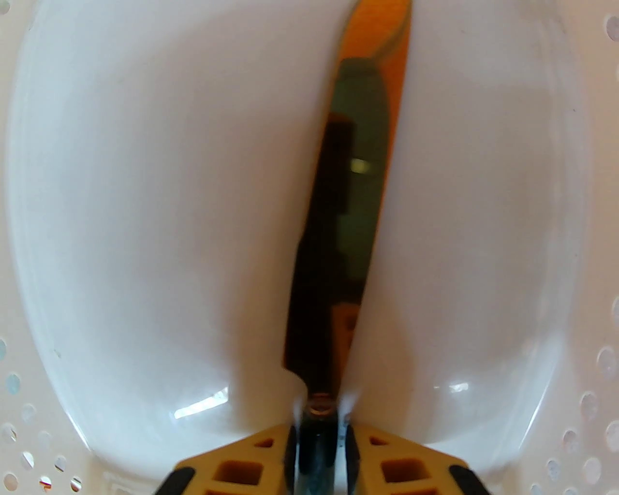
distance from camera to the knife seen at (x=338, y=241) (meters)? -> 0.070m.
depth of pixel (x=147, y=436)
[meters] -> 0.094m.
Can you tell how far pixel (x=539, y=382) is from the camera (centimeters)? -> 7.9cm.
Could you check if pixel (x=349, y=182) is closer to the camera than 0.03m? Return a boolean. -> False
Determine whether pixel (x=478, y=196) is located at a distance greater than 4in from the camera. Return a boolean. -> False
